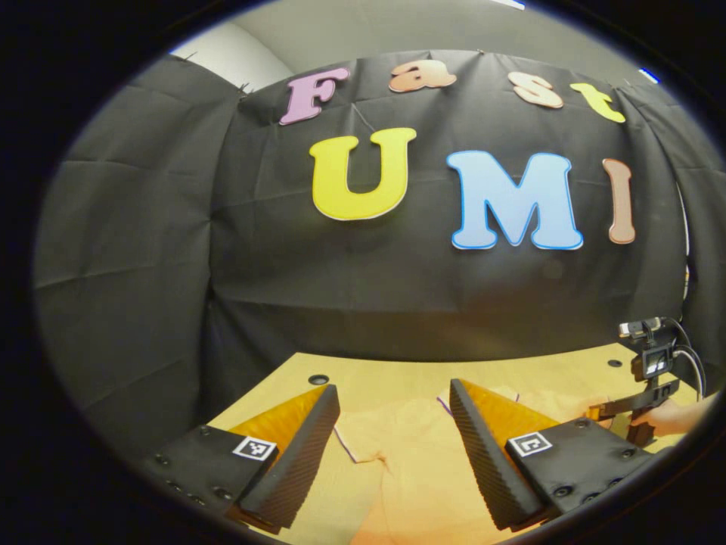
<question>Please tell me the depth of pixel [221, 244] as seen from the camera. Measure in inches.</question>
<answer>Maybe 36.1 inches.</answer>
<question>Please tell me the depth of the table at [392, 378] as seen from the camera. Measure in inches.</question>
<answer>Maybe 23.1 inches.</answer>
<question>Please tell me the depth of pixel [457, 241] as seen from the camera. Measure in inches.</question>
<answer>Maybe 24.5 inches.</answer>
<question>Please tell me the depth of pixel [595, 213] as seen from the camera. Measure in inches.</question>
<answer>Maybe 18.1 inches.</answer>
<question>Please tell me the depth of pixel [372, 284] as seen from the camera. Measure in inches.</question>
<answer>Maybe 27.7 inches.</answer>
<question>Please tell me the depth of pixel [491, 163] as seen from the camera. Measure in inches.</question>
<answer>Maybe 22.7 inches.</answer>
